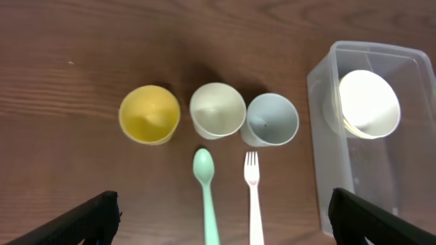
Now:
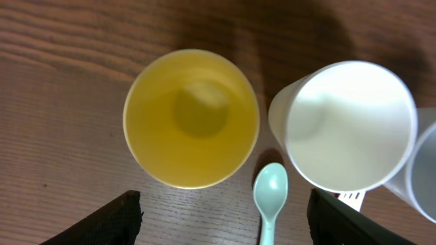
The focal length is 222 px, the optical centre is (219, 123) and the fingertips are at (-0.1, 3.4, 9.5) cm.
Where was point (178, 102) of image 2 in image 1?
[143, 124]
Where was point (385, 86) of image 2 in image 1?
[228, 91]
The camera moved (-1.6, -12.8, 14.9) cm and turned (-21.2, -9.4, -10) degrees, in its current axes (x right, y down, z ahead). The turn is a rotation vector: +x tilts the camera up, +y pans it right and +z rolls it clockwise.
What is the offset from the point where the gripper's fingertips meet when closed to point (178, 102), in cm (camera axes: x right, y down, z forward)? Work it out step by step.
Same point in image 1: (143, 124)
Lens distortion: small
Without the rotation = (143, 124) rotated by (21.2, 9.4, 10) degrees = (186, 29)
Shift in y = 29 − 102 = -73 px
Pixels from centre = 29 − 123 = -94 px
Depth = (focal length × move down − pixels from centre × move ahead) / shift = (222 × (-12.8) − (-94) × 14.9) / (-73) = (-2841.6 − (-1400.6)) / (-73) = -1441 / (-73) = 19.7 cm
Right of the camera = (x − centre x) × depth / focal length = (178 − 219) × 19.7 / 222 = -3.6 cm
Down from the camera = (y − centre y) × depth / focal length = (102 − 123) × 19.7 / 222 = -1.9 cm
From the fingertips = (right, down, depth) − fingertips = (-3.6, -1.9, 19.7) − (-0.1, 3.4, 9.5) = (-3.5, -5.3, 10.2) cm
Would the fingertips close on that exact spot? no
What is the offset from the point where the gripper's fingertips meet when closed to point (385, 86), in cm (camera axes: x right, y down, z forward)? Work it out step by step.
Same point in image 1: (228, 91)
Lens distortion: small
Without the rotation = (228, 91) rotated by (21.2, 9.4, 10) degrees = (283, 2)
Shift in x = 283 − 385 = -102 px
Pixels from centre = 283 − 219 = 64 px
Depth = (focal length × move right − pixels from centre × move ahead) / shift = (222 × (-1.6) − 64 × 14.9) / (-102) = (-355.2 − 953.6) / (-102) = -1308.8 / (-102) = 12.8 cm
Right of the camera = (x − centre x) × depth / focal length = (385 − 219) × 12.8 / 222 = 9.6 cm
Down from the camera = (y − centre y) × depth / focal length = (86 − 123) × 12.8 / 222 = -2.1 cm
From the fingertips = (right, down, depth) − fingertips = (9.6, -2.1, 12.8) − (-0.1, 3.4, 9.5) = (9.7, -5.5, 3.3) cm
Would the fingertips close on that exact spot? no
